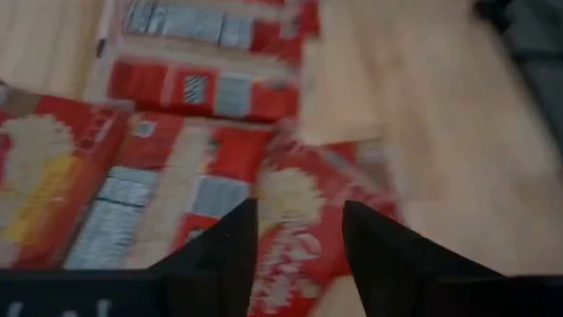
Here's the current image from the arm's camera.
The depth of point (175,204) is 9 inches.
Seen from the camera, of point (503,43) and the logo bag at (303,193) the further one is point (503,43).
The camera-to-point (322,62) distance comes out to 12 inches.
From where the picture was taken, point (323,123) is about 11 inches away.
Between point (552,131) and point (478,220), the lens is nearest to point (478,220).
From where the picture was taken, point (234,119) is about 10 inches away.
